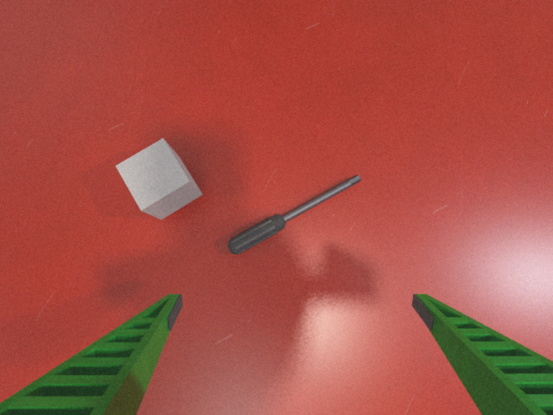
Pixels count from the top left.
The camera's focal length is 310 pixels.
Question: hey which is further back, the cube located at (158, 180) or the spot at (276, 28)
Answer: The spot at (276, 28)

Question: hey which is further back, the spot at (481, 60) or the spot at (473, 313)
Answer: The spot at (481, 60)

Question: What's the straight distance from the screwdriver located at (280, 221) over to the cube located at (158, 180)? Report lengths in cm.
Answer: Approximately 9.8 centimeters

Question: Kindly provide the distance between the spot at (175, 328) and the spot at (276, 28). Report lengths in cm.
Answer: Approximately 28.7 centimeters

